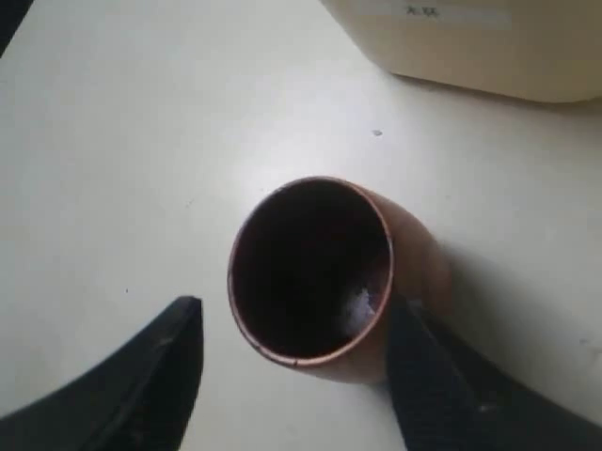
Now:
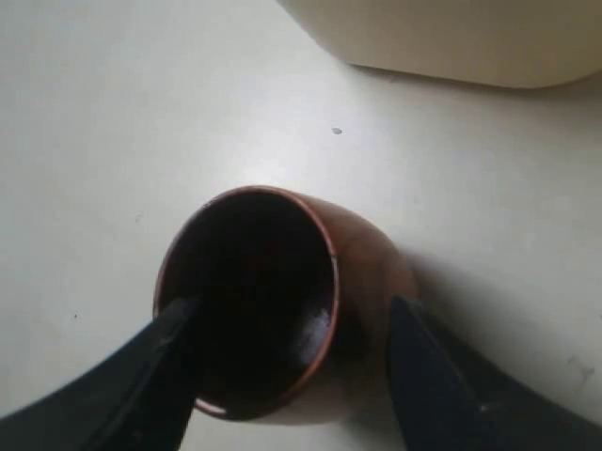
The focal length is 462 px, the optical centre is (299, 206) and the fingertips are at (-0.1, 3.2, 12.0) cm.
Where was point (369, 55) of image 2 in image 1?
[411, 67]
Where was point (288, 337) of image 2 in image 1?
[332, 311]
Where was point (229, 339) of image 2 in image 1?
[284, 309]
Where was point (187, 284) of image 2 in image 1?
[254, 261]
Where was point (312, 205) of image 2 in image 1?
[370, 195]
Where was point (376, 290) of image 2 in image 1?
[419, 272]
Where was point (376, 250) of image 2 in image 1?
[419, 236]
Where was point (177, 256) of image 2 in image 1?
[247, 237]
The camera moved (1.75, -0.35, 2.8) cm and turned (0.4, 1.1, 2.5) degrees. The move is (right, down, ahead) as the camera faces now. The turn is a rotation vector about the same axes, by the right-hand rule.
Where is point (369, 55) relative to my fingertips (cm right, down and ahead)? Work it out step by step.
Match in image 1: (411, 67)
Lens distortion: small
Corrected for the turn = (411, 67) rotated by (-0.4, -1.1, -2.5) degrees = (395, 67)
Parallax in x = 395 − 369 = 26 px
Pixels from centre = 395 − 299 = 96 px
Depth = (focal length × move right − pixels from centre × move ahead) / parallax = (462 × 1.75 − 96 × 2.8) / 26 = (808.5 − 268.8) / 26 = 539.7 / 26 = 20.8 cm
Right of the camera = (x − centre x) × depth / focal length = (369 − 299) × 20.8 / 462 = 3.2 cm
Down from the camera = (y − centre y) × depth / focal length = (55 − 206) × 20.8 / 462 = -6.8 cm
Offset = (right, down, depth) − fingertips = (3.2, -6.8, 20.8) − (-0.1, 3.2, 12.0) = (3.3, -10.0, 8.8) cm
Would closing now pinch that exact spot? no
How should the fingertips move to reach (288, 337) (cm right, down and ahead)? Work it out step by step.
Match in image 1: (332, 311)
Lens distortion: small
Corrected for the turn = (332, 311) rotated by (-0.4, -1.1, -2.5) degrees = (328, 313)
Parallax in x = 328 − 288 = 40 px
Pixels from centre = 328 − 299 = 29 px
Depth = (focal length × move right − pixels from centre × move ahead) / parallax = (462 × 1.75 − 29 × 2.8) / 40 = (808.5 − 81.2) / 40 = 727.3 / 40 = 18.2 cm
Right of the camera = (x − centre x) × depth / focal length = (288 − 299) × 18.2 / 462 = -0.4 cm
Down from the camera = (y − centre y) × depth / focal length = (337 − 206) × 18.2 / 462 = 5.2 cm
Offset = (right, down, depth) − fingertips = (-0.4, 5.2, 18.2) − (-0.1, 3.2, 12.0) = (-0.3, 2.0, 6.2) cm
Would closing now pinch that exact spot? no
